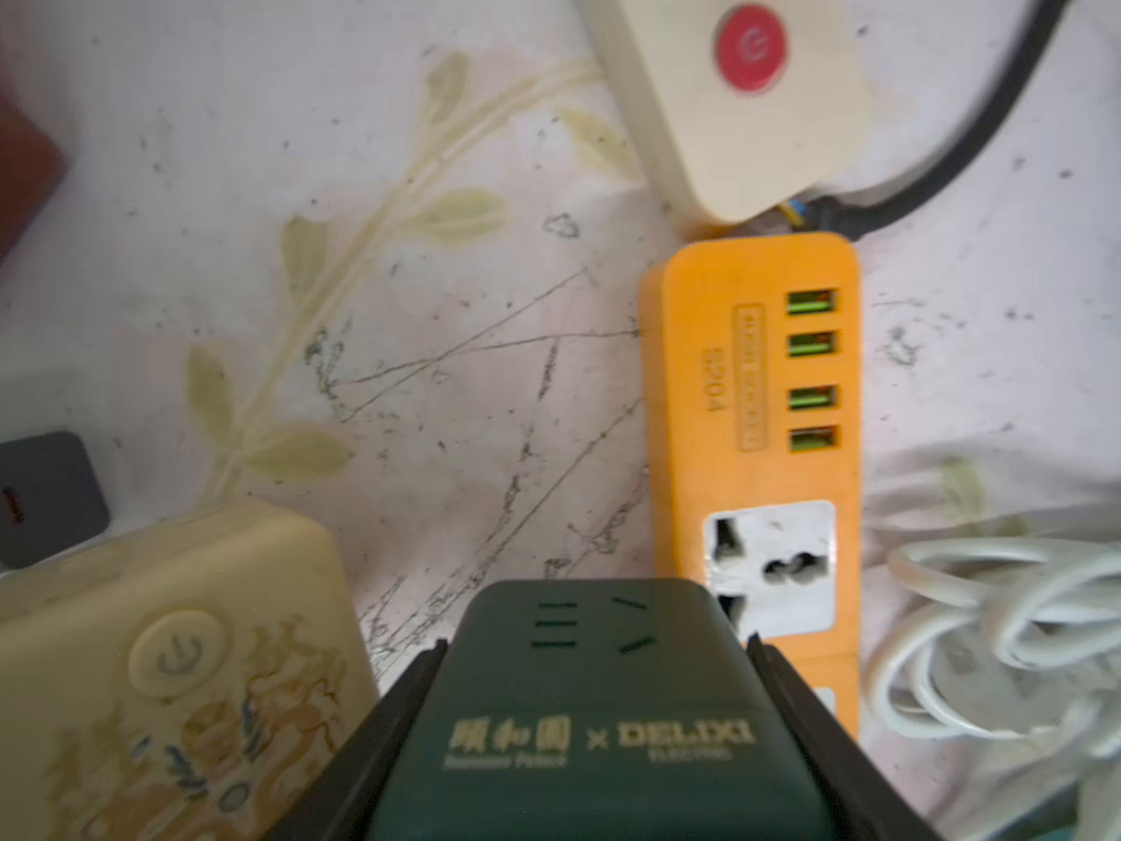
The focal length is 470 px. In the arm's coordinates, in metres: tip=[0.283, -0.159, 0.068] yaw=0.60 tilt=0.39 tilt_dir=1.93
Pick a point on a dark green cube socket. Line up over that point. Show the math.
Dark green cube socket: at (588, 734)
Going straight down, the gripper lands at: (579, 563)
Offset right in the image ~ -0.004 m
Offset up in the image ~ 0.014 m (measured in the arm's xy plane; from this camera angle, the point appears below the landing spot)
Image right, in the arm's axes = (cos(yaw), sin(yaw)) = (cos(0.60), sin(0.60)) = (0.825, 0.565)
Image up, in the arm's axes = (-sin(yaw), cos(yaw)) = (-0.565, 0.825)
Move = offset right * image right + offset up * image up = -0.004 * (0.825, 0.565) + 0.014 * (-0.565, 0.825) = (-0.011, 0.009) m
New position = tip + move = (0.283, -0.159) + (-0.011, 0.009) = (0.272, -0.150) m
Distance to move = sqrt((-0.011)**2 + 0.009**2) = 0.014 m
Already lined up (within 0.02 m)? 0.014 < 0.02, so yes
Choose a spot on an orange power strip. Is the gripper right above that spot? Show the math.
Orange power strip: at (747, 408)
Going straight down, the gripper lands at: (579, 563)
Offset right in the image ~ 0.039 m
Offset up in the image ~ 0.048 m
Image right, in the arm's axes = (cos(yaw), sin(yaw)) = (cos(0.60), sin(0.60)) = (0.825, 0.565)
Image up, in the arm's axes = (-sin(yaw), cos(yaw)) = (-0.565, 0.825)
Move = offset right * image right + offset up * image up = 0.039 * (0.825, 0.565) + 0.048 * (-0.565, 0.825) = (0.005, 0.062) m
New position = tip + move = (0.283, -0.159) + (0.005, 0.062) = (0.288, -0.097) m
Distance to move = sqrt(0.005**2 + 0.062**2) = 0.062 m
Lined up (within 0.02 m)? 0.062 >= 0.02, so no
